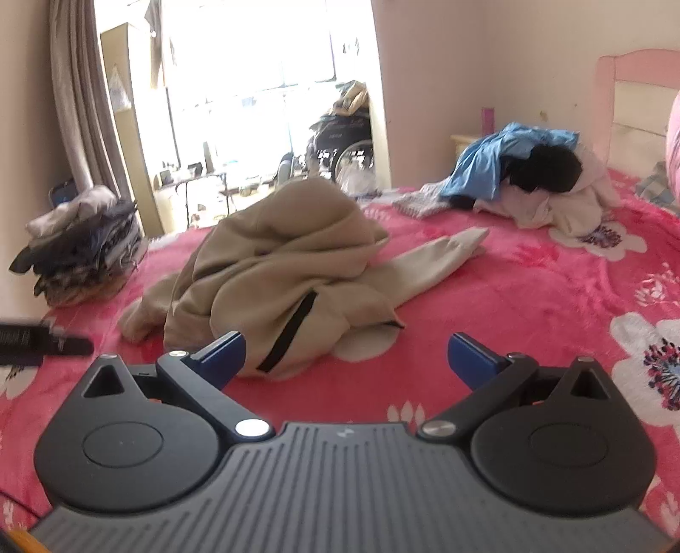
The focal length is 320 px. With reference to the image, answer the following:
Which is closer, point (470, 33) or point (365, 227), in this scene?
point (365, 227)

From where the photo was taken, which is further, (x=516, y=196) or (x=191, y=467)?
(x=516, y=196)

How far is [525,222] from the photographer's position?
577 mm

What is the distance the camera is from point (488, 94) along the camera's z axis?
5.001 feet

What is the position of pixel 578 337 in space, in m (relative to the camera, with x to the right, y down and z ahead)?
(0.291, 0.079, 0.312)

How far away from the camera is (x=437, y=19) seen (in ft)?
4.443

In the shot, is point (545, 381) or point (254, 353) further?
point (254, 353)

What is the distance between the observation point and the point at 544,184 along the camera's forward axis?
0.535 m

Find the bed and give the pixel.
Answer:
(531, 294)

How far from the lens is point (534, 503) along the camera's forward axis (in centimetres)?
3.5

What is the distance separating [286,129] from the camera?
3.080 metres

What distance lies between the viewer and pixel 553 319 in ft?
1.165

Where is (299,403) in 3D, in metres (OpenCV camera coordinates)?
(-0.045, 0.129, 0.296)

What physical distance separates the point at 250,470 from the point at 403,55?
1918mm

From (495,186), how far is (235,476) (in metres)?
0.669

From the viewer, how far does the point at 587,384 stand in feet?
0.232

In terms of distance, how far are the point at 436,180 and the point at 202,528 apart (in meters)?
1.863

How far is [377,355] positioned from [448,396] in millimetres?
97
